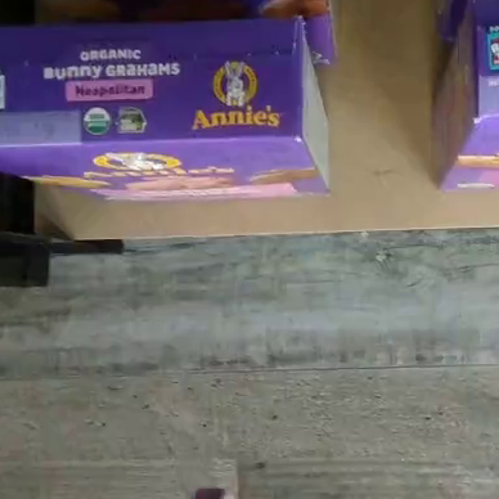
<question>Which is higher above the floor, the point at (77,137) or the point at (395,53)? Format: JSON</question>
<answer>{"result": "point at (77,137)"}</answer>
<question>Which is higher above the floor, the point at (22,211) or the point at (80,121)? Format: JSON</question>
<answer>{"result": "point at (80,121)"}</answer>
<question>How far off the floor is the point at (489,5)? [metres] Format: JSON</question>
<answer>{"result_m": 0.270}</answer>
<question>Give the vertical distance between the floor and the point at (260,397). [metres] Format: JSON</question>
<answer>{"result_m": 0.000}</answer>
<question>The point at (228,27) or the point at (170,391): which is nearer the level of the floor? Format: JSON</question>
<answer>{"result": "point at (170,391)"}</answer>
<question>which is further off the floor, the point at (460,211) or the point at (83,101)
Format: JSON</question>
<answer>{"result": "point at (83,101)"}</answer>
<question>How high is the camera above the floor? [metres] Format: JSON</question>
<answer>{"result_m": 0.532}</answer>
